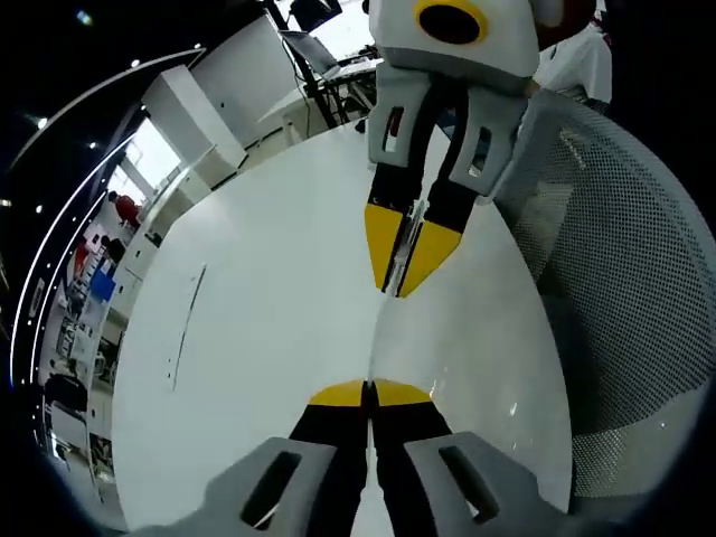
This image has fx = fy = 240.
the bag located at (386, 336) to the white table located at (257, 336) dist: 0.182 metres.
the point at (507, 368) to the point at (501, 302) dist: 0.066 metres.
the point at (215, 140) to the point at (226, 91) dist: 1.195 metres.
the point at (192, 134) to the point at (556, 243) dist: 4.346 metres.
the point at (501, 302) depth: 0.204 metres.
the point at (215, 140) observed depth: 2.851 metres.
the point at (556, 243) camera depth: 0.192 metres.
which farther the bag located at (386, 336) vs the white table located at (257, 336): The white table.
